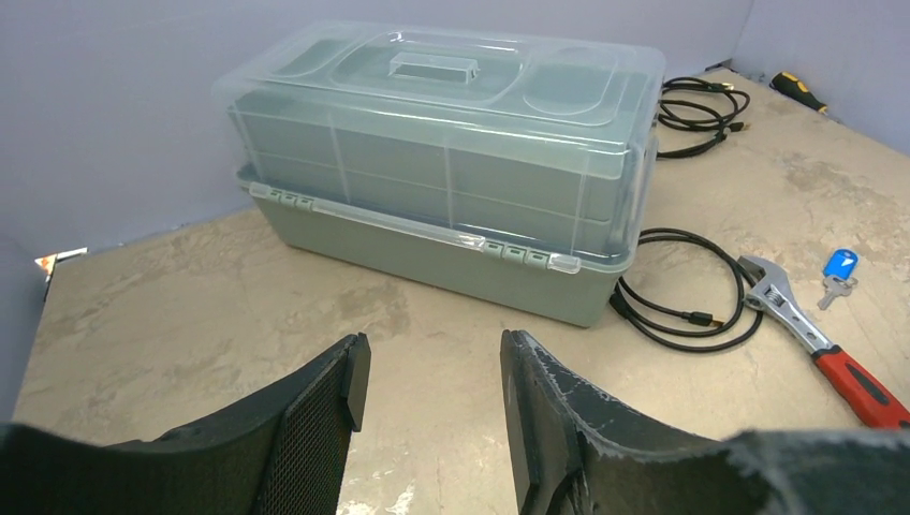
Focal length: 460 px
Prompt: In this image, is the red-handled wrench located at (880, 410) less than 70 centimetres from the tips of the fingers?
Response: Yep

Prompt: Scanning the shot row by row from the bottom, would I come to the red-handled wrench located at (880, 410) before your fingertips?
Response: Yep

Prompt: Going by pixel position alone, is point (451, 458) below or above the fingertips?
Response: Below

